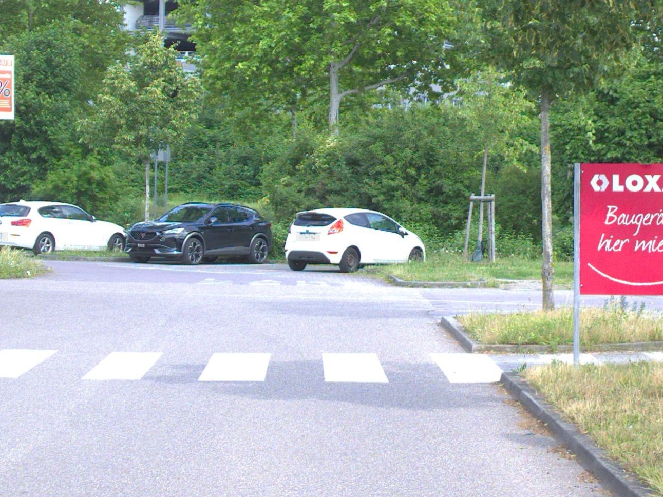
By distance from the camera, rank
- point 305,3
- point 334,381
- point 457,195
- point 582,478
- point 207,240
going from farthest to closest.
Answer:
point 305,3 → point 457,195 → point 207,240 → point 334,381 → point 582,478

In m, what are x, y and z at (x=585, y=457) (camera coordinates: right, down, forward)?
(1.48, 1.21, 10.29)

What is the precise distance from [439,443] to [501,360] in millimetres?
5255

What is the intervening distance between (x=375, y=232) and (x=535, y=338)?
2294 cm

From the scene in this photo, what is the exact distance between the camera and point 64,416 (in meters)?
11.8

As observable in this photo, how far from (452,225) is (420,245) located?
7.91 meters

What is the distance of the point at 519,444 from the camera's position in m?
10.8

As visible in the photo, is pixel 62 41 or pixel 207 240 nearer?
pixel 207 240

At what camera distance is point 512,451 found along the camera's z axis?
1052 cm

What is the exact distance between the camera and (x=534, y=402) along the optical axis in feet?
42.2

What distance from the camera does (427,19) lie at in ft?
182

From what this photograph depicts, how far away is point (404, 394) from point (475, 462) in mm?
3511

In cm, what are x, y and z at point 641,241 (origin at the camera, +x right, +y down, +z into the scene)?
(235, -6, 1333)

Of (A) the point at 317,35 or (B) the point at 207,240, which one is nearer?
(B) the point at 207,240

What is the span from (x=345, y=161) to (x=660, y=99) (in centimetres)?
1043

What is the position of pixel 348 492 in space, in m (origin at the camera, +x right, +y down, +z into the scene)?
(0.09, 1.22, 8.90)

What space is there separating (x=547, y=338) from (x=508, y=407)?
4.14m

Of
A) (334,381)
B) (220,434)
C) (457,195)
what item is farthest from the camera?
(457,195)

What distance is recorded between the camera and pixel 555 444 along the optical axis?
426 inches

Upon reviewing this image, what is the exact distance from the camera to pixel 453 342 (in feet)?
58.8

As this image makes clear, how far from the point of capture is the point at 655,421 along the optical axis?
10.7m

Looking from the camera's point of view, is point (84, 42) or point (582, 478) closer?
point (582, 478)

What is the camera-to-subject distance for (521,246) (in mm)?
41877
